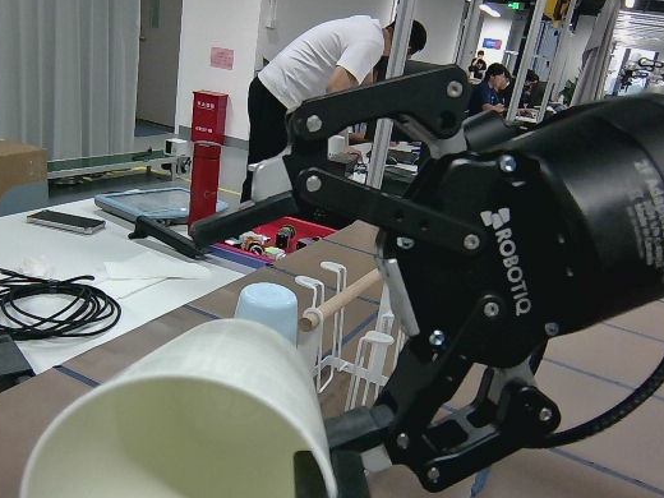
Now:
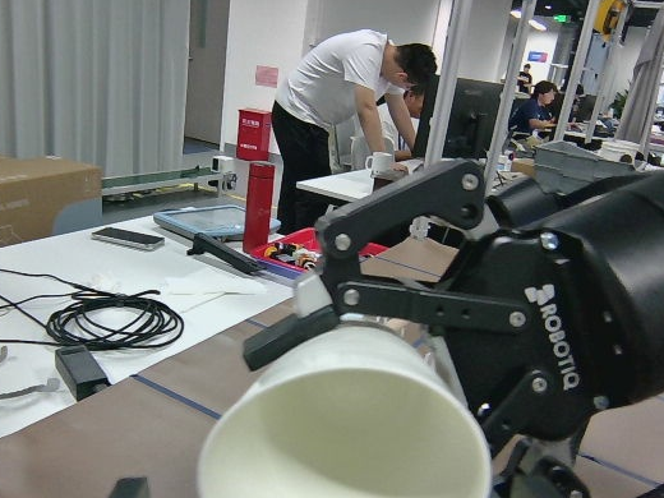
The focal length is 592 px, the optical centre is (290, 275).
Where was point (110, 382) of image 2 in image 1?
[35, 373]
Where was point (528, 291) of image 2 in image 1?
moved
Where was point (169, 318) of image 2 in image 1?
[104, 305]
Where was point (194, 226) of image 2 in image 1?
[137, 209]
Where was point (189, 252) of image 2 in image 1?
[131, 235]
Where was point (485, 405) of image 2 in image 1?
moved
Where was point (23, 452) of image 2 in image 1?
out of view
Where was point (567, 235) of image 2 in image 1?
moved
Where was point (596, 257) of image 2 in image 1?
moved
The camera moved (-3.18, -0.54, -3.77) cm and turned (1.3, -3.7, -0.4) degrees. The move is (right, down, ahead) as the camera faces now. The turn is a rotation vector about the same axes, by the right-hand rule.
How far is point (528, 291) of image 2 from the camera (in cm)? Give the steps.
Same point in image 1: it moved, so can't triangulate
Estimated depth ≈ 23.6 cm
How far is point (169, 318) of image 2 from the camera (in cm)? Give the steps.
Same point in image 1: (104, 305)
Lens distortion: small
Without the rotation = (104, 305) rotated by (-1.3, 3.7, 0.4) degrees = (145, 317)
Shift in x = 145 - 169 = -24 px
Pixels from centre = 145 - 290 = -145 px
Depth = (focal length × move right - pixels from centre × move ahead) / shift = (592 × (-3.18) - (-145) × (-3.77)) / (-24) = (-1882.56 - 546.65) / (-24) = -2429.21 / (-24) = 101.2 cm
